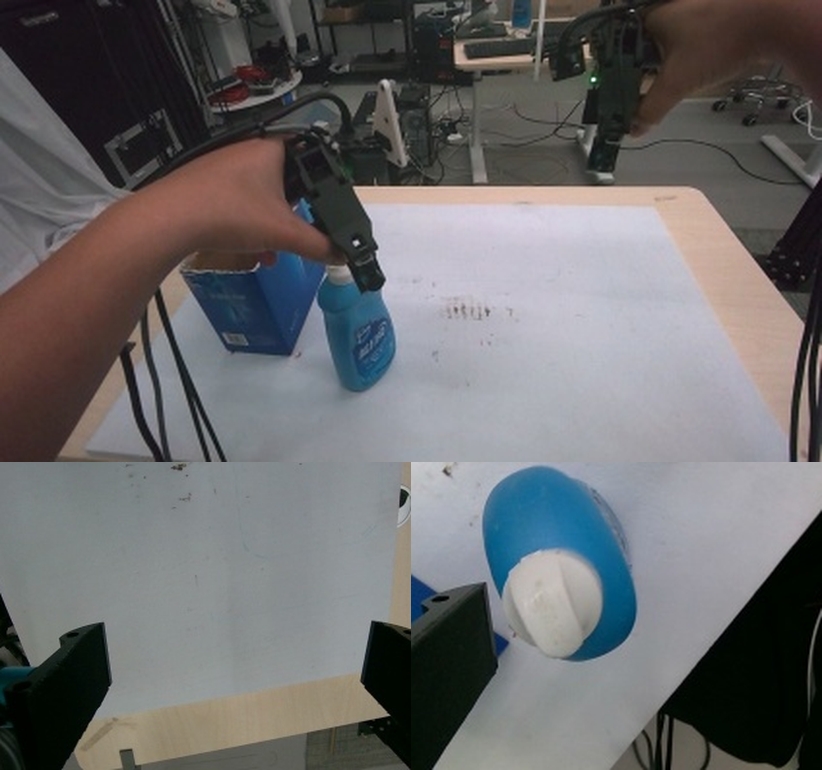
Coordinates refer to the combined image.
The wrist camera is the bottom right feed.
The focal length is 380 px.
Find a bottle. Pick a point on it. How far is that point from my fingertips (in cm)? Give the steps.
Where the fingertips would meet: pixel (671, 614), depth ~ 11.4 cm
Bottle: pixel (561, 554), depth ~ 12.1 cm
Forward = object depth - fingertip depth = 12.1 - 11.4 = 0.7 cm
Right of the fingertips ~ -3.4 cm
Down from the fingertips ~ -1.8 cm
Distance = sqrt(forward**2 + right**2 + down**2) = sqrt(0.7**2 + (-3.4)**2 + (-1.8)**2) = 3.9 cm
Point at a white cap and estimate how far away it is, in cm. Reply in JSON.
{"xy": [554, 603], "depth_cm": 11.4}
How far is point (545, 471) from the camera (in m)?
0.152
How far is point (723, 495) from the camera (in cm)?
30.4
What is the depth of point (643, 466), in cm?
29.6
